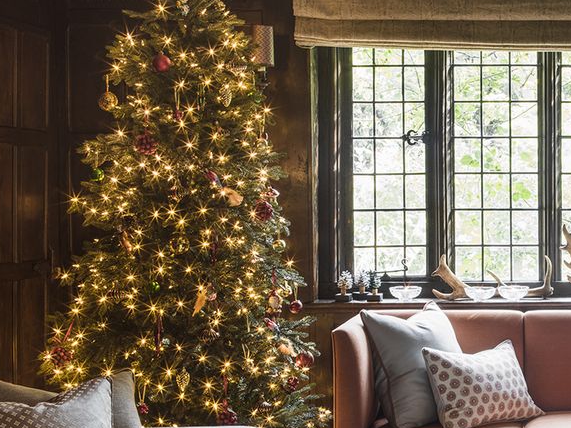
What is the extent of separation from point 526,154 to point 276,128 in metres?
1.24

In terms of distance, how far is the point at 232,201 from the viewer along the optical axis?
3843mm

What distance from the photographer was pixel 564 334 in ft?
13.7

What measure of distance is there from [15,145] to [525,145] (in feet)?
7.73

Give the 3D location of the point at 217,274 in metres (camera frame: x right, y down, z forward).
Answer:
(-0.26, 0.24, 3.86)

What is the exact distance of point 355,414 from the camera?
3732mm

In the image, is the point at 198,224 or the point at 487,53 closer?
the point at 198,224

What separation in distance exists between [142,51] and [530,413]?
215 cm

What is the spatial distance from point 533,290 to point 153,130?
1958mm

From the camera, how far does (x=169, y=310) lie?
3.85 metres

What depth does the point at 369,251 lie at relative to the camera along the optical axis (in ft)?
15.8

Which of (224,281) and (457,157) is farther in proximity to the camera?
(457,157)

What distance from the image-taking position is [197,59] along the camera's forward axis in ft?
12.9

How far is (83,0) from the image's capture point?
4.71 m

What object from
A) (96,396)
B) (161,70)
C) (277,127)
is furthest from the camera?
(277,127)

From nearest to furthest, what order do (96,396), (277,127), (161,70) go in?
(96,396)
(161,70)
(277,127)

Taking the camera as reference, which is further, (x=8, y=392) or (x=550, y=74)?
(x=550, y=74)

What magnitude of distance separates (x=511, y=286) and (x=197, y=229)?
162 cm

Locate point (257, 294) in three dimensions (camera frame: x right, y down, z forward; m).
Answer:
(-0.11, 0.32, 3.91)

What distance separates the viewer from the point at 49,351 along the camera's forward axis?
13.2ft

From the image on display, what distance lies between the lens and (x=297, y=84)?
15.1 ft

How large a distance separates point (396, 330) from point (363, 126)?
126 cm

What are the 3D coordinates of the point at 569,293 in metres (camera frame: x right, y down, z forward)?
(1.38, 0.39, 4.64)
